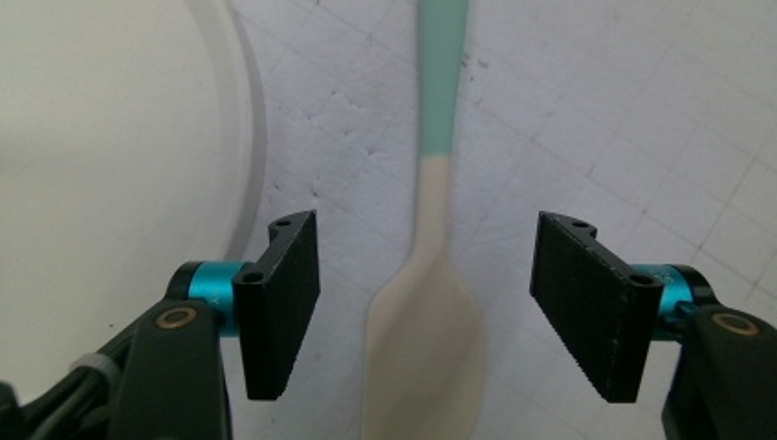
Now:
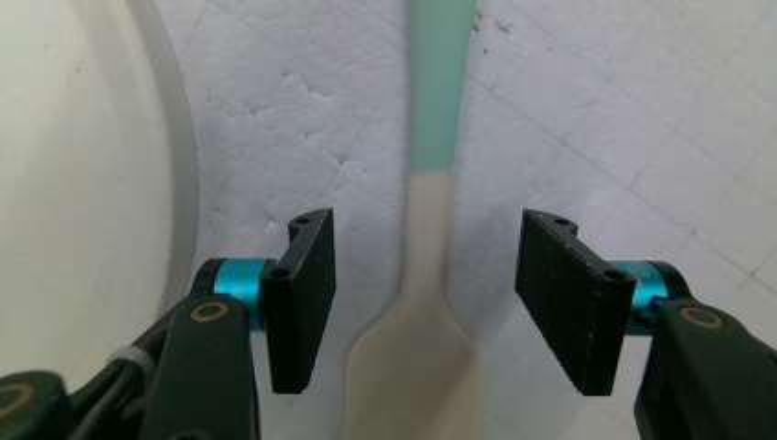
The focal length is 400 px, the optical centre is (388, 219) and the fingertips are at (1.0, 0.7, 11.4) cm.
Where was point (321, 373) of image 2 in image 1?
[344, 329]
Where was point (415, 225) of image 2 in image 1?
[424, 200]
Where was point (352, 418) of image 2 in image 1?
[371, 372]
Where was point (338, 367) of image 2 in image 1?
[360, 323]
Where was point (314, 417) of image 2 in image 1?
[338, 370]
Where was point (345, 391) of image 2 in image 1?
[365, 346]
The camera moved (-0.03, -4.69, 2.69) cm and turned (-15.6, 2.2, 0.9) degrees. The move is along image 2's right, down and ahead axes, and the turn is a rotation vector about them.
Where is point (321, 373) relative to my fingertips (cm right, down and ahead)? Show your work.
In image 1: (344, 329)
Lens distortion: small
Corrected for the turn = (344, 329) rotated by (15.6, -2.2, -0.9) degrees = (331, 218)
Disparity in y = 218 - 373 = -155 px
Pixels from centre = 218 - 219 = -1 px
Depth = (focal length * move down - pixels from centre * move ahead) / disparity = (400 * (-4.69) - (-1) * 2.69) / (-155) = (-1876 - (-2.69)) / (-155) = -1873.31 / (-155) = 12.1 cm
Right of the camera = (x - centre x) * depth / focal length = (321 - 388) * 12.1 / 400 = -2.0 cm
Down from the camera = (y - centre y) * depth / focal length = (373 - 219) * 12.1 / 400 = 4.7 cm
Offset = (right, down, depth) - fingertips = (-2.0, 4.7, 12.1) - (1.0, 0.7, 11.4) = (-3.0, 4.0, 0.7) cm
Between the fingers? no
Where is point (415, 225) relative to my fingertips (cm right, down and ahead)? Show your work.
In image 1: (424, 200)
Lens distortion: small
Corrected for the turn = (424, 200) rotated by (15.6, -2.2, -0.9) degrees = (409, 86)
Disparity in y = 86 - 225 = -139 px
Pixels from centre = 86 - 219 = -133 px
Depth = (focal length * move down - pixels from centre * move ahead) / disparity = (400 * (-4.69) - (-133) * 2.69) / (-139) = (-1876 - (-357.77)) / (-139) = -1518.23 / (-139) = 10.9 cm
Right of the camera = (x - centre x) * depth / focal length = (415 - 388) * 10.9 / 400 = 0.7 cm
Down from the camera = (y - centre y) * depth / focal length = (225 - 219) * 10.9 / 400 = 0.2 cm
Offset = (right, down, depth) - fingertips = (0.7, 0.2, 10.9) - (1.0, 0.7, 11.4) = (-0.3, -0.5, -0.5) cm
Between the fingers? yes
